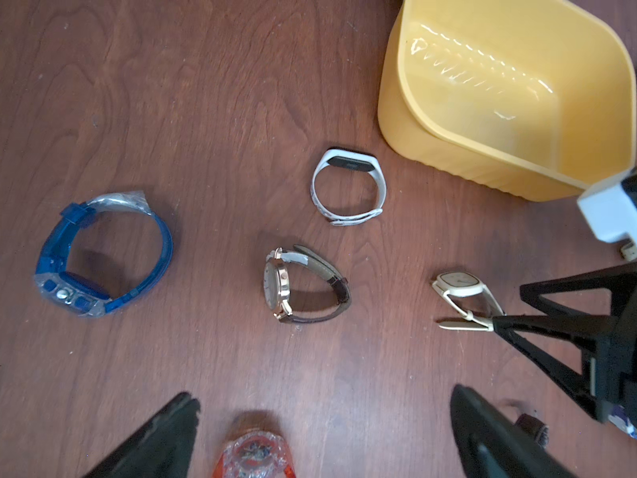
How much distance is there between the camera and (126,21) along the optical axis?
219mm

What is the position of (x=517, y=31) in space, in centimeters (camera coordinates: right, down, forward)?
(19.9, -19.4, 26.1)

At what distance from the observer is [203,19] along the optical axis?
9.13 inches

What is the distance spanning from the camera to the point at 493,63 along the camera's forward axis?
0.29 meters

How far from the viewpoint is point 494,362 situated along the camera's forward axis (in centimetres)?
25.2

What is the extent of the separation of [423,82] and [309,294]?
9.09 inches

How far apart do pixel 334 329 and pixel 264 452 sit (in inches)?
3.64

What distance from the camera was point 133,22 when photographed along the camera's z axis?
220mm

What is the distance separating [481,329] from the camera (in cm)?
24.3

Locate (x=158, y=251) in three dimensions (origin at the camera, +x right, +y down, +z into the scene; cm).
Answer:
(-11.8, 0.9, 20.4)

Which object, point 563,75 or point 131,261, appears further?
point 563,75

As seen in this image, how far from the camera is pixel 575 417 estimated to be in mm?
264

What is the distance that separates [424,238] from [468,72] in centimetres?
18.6

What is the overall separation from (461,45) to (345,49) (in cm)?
13.2

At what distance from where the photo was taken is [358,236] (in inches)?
9.36

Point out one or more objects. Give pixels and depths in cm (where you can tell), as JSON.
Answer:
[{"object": "white band", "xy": [348, 188]}, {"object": "box", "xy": [489, 103], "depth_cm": 28.9}, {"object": "orange watch", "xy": [256, 455], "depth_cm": 18.1}]

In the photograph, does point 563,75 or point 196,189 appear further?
point 563,75

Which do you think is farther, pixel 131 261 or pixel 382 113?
pixel 382 113
